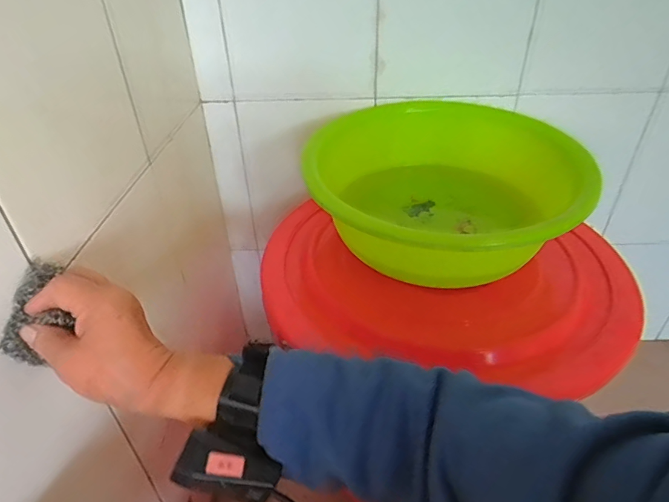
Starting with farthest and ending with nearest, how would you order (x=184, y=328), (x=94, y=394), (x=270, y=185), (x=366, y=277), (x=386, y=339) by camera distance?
(x=184, y=328)
(x=270, y=185)
(x=366, y=277)
(x=386, y=339)
(x=94, y=394)

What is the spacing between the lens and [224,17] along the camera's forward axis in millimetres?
689

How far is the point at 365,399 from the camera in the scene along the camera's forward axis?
321 mm

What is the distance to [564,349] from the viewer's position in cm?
51.5

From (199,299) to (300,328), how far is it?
536 mm

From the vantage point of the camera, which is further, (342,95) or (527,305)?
(342,95)

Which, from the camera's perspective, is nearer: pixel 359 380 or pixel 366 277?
pixel 359 380

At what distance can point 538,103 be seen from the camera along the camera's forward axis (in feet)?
2.81

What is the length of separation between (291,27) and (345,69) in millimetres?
109

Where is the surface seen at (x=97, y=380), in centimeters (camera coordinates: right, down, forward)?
(-16.8, 9.2, 31.3)

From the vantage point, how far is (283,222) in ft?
2.23

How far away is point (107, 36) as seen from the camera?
0.48 metres

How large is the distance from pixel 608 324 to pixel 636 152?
0.62 m

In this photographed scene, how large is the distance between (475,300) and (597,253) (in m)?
0.23

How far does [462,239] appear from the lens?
0.47m

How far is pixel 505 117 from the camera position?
71.1cm

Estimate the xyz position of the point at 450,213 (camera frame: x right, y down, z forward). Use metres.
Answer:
(0.193, -0.062, 0.737)

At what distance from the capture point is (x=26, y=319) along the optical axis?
342mm

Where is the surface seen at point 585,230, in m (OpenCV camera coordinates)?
(0.381, -0.031, 0.671)

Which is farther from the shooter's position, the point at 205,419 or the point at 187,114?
the point at 187,114

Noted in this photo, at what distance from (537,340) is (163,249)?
767 millimetres

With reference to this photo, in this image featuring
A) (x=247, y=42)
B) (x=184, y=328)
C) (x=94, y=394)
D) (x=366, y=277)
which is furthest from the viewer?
(x=184, y=328)

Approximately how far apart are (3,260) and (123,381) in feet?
0.44
